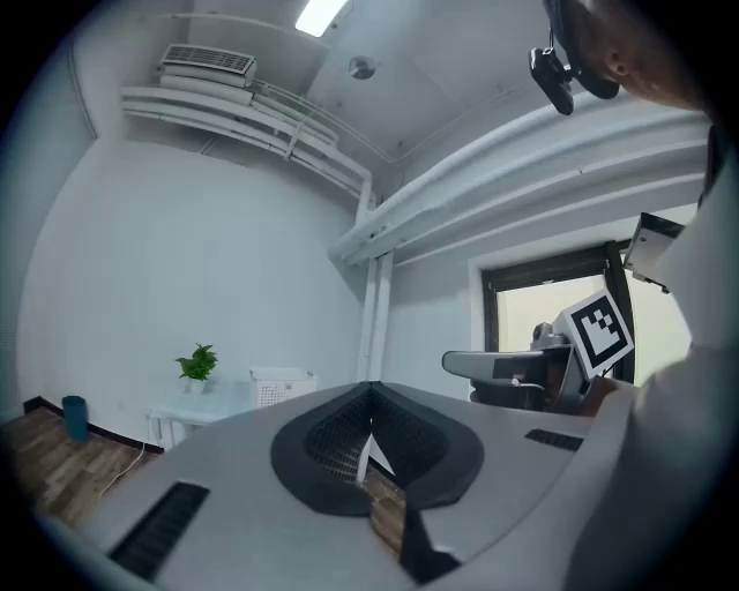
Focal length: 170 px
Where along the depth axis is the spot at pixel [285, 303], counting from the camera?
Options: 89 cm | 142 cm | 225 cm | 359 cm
142 cm
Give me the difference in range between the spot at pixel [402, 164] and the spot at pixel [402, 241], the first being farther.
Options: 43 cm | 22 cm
43 cm
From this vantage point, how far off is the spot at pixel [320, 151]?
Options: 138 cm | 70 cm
138 cm
